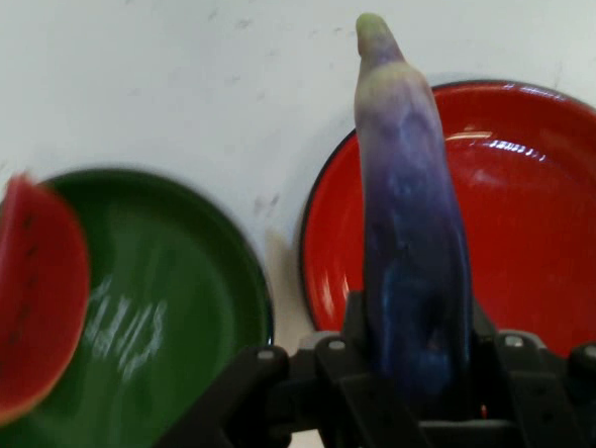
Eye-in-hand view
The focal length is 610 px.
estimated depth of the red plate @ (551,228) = 16.2 inches.
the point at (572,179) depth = 16.4 inches.
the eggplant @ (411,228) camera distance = 5.8 inches.
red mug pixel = Not visible.
